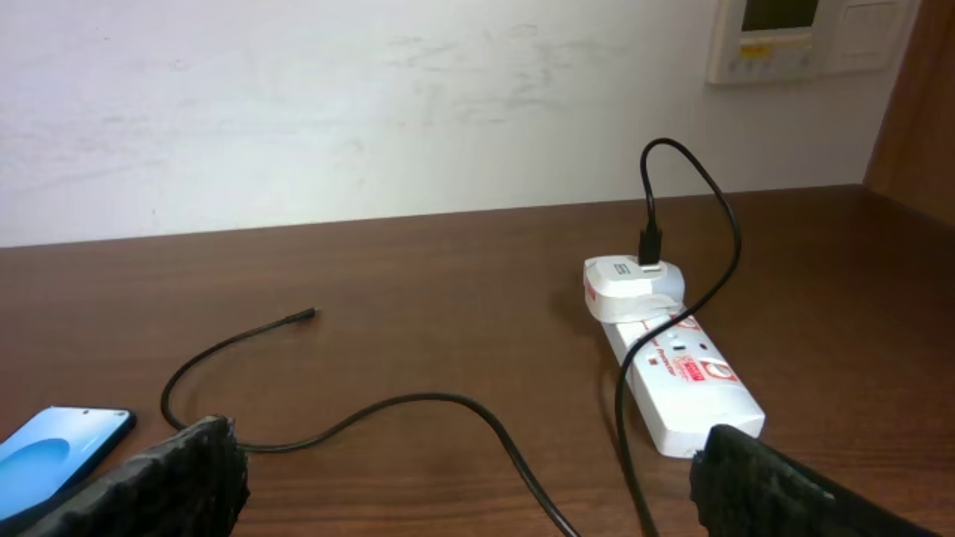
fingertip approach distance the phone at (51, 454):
15.4 centimetres
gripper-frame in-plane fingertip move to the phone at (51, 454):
left: 26.8 centimetres and down: 16.3 centimetres
